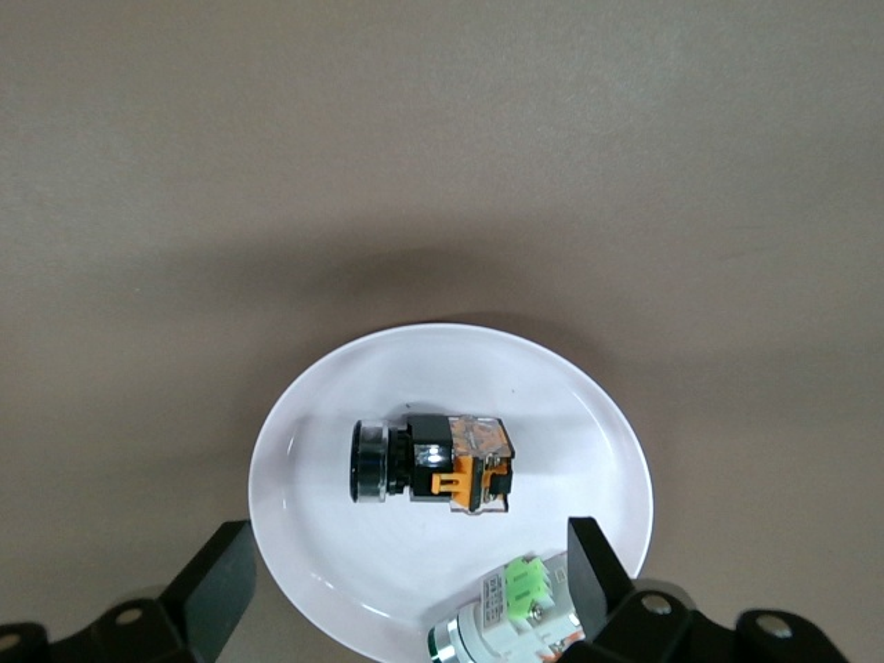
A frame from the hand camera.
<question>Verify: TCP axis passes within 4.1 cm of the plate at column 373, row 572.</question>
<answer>no</answer>
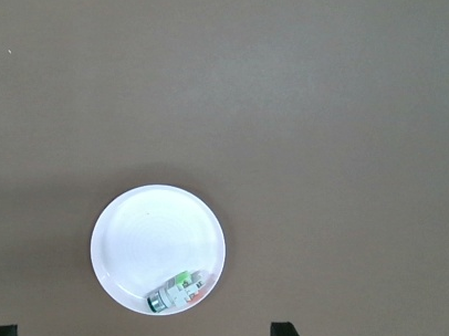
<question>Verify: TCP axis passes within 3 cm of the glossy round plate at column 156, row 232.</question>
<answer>no</answer>
